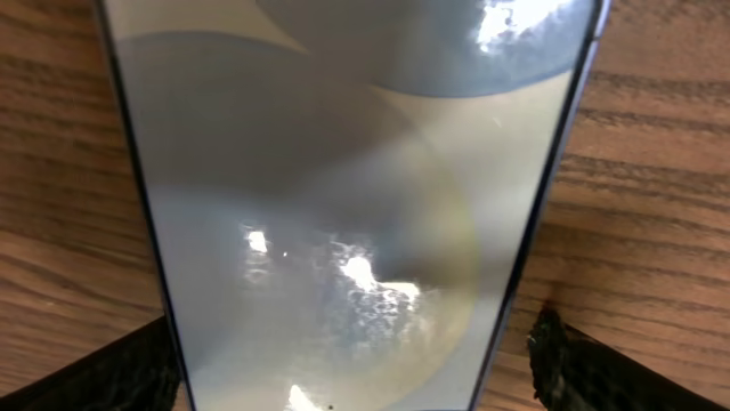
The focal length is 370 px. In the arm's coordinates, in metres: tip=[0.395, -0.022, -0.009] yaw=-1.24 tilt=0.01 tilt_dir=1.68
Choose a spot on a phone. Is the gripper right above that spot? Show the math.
Phone: pixel (348, 125)
Going straight down, the gripper lands at: (362, 336)
Gap right in the picture ≈ -0.003 m
Gap up in the picture ≈ 0.055 m
Picture right, in the arm's axes = (cos(yaw), sin(yaw)) = (cos(-1.24), sin(-1.24)) = (0.325, -0.946)
Picture up, in the arm's axes = (-sin(yaw), cos(yaw)) = (0.946, 0.325)
Move = gap right × picture right + gap up × picture up = -0.003 × (0.325, -0.946) + 0.055 × (0.946, 0.325) = (0.051, 0.021) m
New position = tip + move = (0.395, -0.022) + (0.051, 0.021) = (0.446, -0.001) m
Length of the move = √(0.051² + 0.021²) = 0.055 m
Lined up (within 0.02 m)? 0.055 ≥ 0.02, so no
